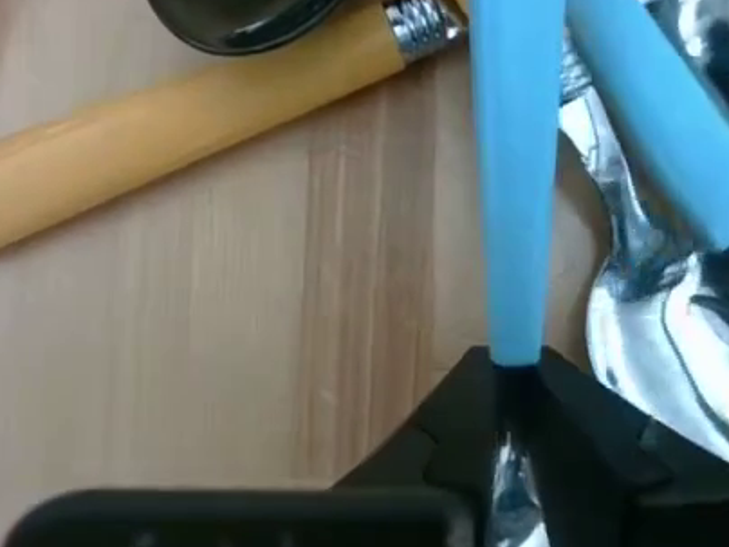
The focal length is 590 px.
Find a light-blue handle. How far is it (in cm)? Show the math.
Pixel: (673, 129)
Opposite edges: (614, 122), (688, 69)
Size in the image = sqrt((688 - 614)^2 + (122 - 69)^2) = 91 px
Physical size: about 1.4 cm
Depth = focal length * physical size / size in the image = 590 * 1.4 / 91 = 9.1 cm
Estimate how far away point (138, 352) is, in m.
0.100
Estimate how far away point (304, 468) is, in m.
0.101
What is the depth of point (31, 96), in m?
0.101
